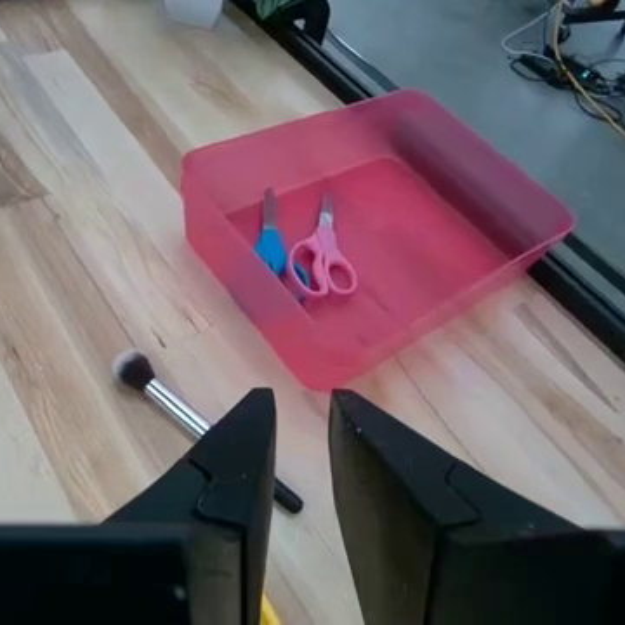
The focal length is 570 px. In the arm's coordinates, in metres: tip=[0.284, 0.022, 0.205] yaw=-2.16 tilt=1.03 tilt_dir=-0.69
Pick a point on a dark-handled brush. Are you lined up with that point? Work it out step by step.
Dark-handled brush: at (190, 417)
Spot straight below the gripper: (200, 622)
Offset right in the image ≈ -0.013 m
Offset up in the image ≈ 0.110 m
Image right, in the arm's axes = (cos(yaw), sin(yaw)) = (cos(-2.16), sin(-2.16)) = (-0.556, -0.831)
Image up, in the arm's axes = (-sin(yaw), cos(yaw)) = (0.831, -0.556)
Move = offset right · image right + offset up · image up = -0.013 · (-0.556, -0.831) + 0.110 · (0.831, -0.556) = (0.099, -0.050) m
Goal = tip + move = (0.284, 0.022) + (0.099, -0.050) = (0.383, -0.028) m
Distance to move = √(0.099² + (-0.050)²) = 0.111 m
Lined up (within 0.02 m)? 0.111 ≥ 0.02, so no
